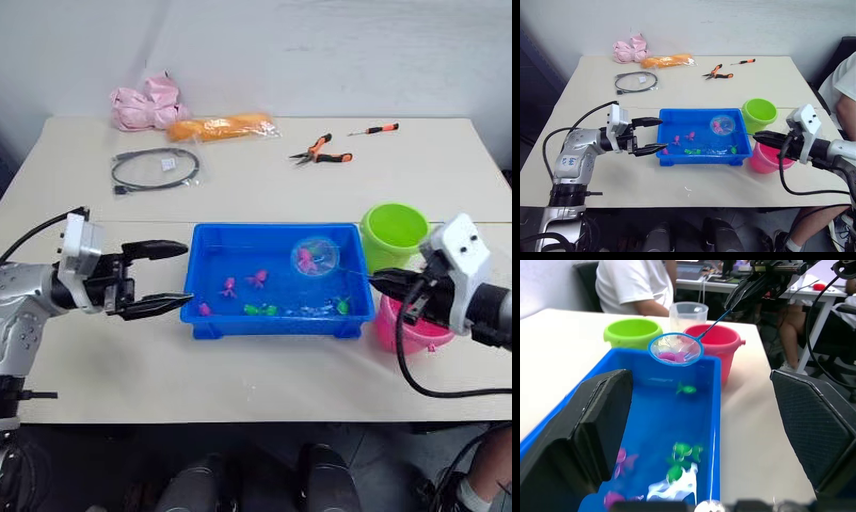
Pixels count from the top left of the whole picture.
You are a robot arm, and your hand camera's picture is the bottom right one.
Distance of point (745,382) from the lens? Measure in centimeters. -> 41.7
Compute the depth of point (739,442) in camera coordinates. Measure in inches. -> 11.5
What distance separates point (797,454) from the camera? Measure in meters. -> 0.077
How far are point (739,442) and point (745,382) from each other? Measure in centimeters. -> 16.0
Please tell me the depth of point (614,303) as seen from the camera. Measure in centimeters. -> 88.2
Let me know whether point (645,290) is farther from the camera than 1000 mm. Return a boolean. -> false
